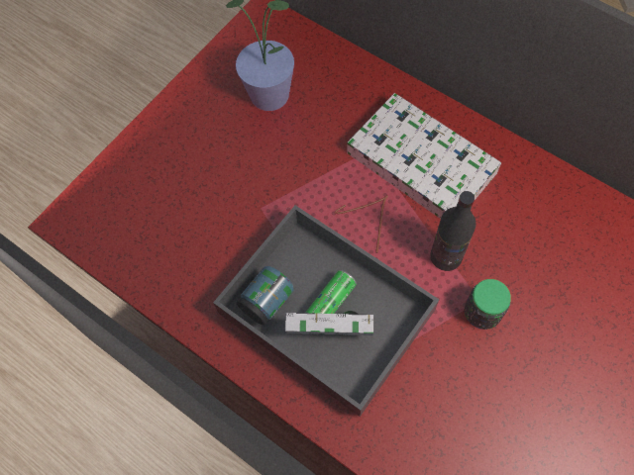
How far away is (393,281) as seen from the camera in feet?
5.33

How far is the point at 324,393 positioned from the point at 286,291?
23.9cm

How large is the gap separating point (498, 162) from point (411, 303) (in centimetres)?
41.2

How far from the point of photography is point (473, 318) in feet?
5.16

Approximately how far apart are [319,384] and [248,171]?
58.0 cm

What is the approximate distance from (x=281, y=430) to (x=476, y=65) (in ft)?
4.11

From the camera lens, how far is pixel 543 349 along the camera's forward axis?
5.198 ft

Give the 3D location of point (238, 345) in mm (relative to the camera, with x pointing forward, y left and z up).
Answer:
(1608, 179, -246)

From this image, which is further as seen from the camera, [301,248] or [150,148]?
[150,148]

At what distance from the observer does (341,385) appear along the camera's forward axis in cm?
156.0

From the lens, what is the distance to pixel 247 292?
5.161ft

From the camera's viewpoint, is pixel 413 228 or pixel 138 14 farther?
pixel 138 14

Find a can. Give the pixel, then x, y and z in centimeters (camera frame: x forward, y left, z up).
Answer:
(333,294), at (159.3, -3.7, -12.8)

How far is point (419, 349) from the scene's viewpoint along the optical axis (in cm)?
159.2

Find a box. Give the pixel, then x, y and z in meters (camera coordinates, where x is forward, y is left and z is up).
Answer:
(421, 155), at (1.738, -0.256, 0.200)

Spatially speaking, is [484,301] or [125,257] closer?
[484,301]

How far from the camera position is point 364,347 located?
1594 millimetres

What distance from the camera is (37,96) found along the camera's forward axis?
9.169ft

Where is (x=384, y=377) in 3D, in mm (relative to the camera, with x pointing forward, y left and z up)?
(1508, -144, -298)
